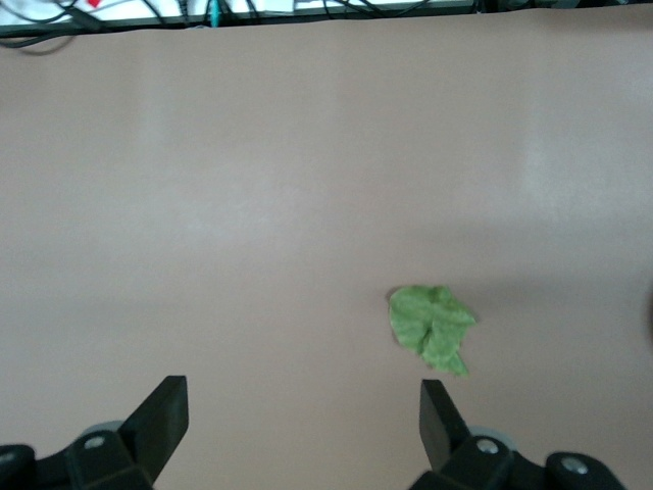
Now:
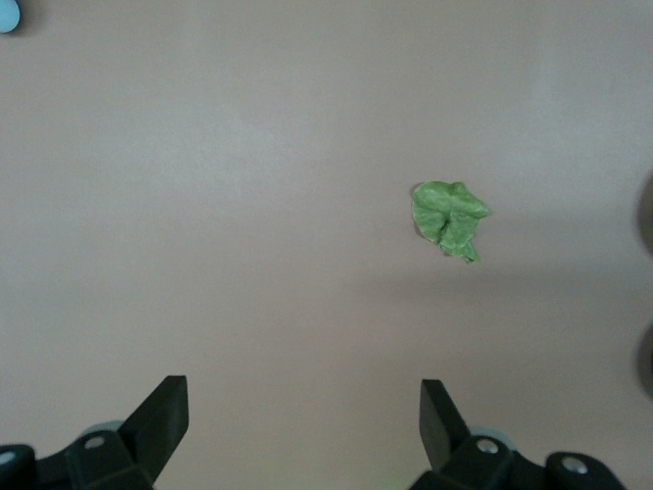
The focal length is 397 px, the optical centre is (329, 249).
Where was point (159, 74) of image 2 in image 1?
[112, 170]
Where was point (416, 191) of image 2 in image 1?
[393, 297]
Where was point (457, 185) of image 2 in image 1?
[439, 290]
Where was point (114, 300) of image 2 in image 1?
[57, 415]
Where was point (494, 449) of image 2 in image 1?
on the gripper
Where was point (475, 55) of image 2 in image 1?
[455, 149]
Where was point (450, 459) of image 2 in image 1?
on the gripper
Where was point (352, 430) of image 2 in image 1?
out of view
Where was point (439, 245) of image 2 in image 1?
[421, 357]
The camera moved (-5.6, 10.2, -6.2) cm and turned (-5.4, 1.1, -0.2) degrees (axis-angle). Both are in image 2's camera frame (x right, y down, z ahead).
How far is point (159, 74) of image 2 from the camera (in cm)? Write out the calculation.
Same point in image 1: (112, 170)
Lens distortion: small
Corrected for the turn = (112, 170) rotated by (5.4, -1.1, 0.2) degrees = (97, 128)
Shift in x = 97 − 159 = -62 px
Pixels from centre = 97 − 329 = -232 px
Depth = (focal length × move right − pixels from centre × move ahead) / shift = (397 × (-5.6) − (-232) × (-6.2)) / (-62) = (-2223.2 − 1438.4) / (-62) = -3661.6 / (-62) = 59.1 cm
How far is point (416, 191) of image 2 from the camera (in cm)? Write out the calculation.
Same point in image 1: (393, 297)
Lens distortion: small
Corrected for the turn = (393, 297) rotated by (5.4, -1.1, 0.2) degrees = (385, 259)
Shift in y = 259 − 191 = 68 px
Pixels from centre = 259 − 249 = 10 px
Depth = (focal length × move down − pixels from centre × move ahead) / shift = (397 × 10.2 − 10 × (-6.2)) / 68 = (4049.4 − (-62)) / 68 = 4111.4 / 68 = 60.5 cm
